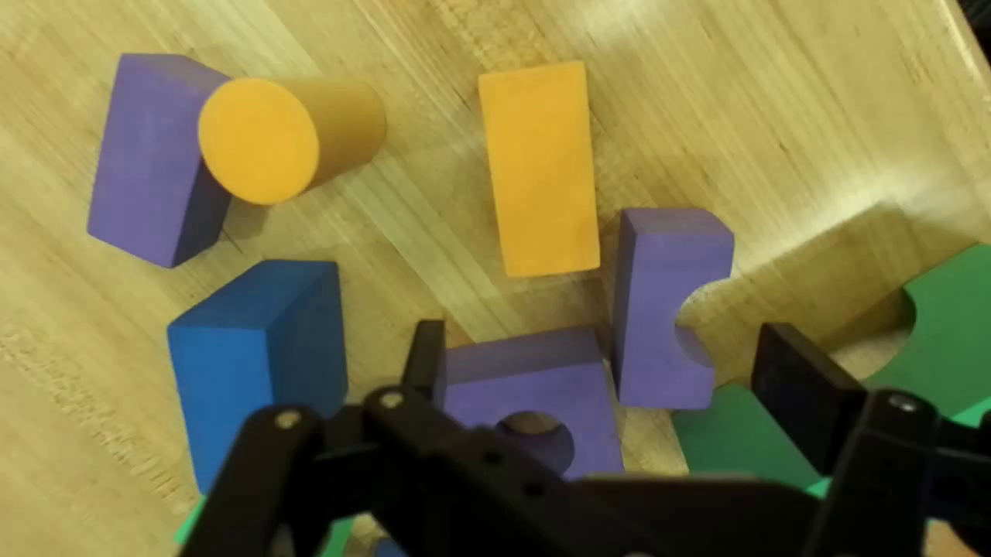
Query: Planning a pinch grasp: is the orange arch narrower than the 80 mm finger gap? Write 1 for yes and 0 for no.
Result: 1
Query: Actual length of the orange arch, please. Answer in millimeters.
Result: about 76 mm
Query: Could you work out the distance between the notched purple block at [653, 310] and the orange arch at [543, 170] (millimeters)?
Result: about 70 mm
